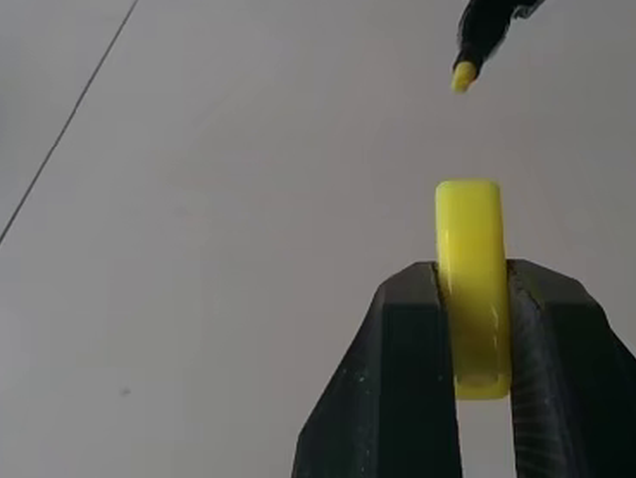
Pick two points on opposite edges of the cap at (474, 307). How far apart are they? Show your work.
Actual size ≈ 3.2 cm
Edges: (465, 180), (481, 399)
Size in pixels = √((481 − 465)² + (399 − 180)²) = 220 px
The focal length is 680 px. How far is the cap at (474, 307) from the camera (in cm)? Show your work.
Distance from the camera = focal length × actual size / size in pixels = 680 × 3.2 / 220 = 9.9 cm
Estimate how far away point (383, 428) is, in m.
0.063
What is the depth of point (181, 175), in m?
0.288
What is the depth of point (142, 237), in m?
0.265
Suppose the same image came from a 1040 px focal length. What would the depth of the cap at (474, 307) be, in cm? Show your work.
Distance from the camera = focal length × actual size / size in pixels = 1040 × 3.2 / 220 = 15.1 cm
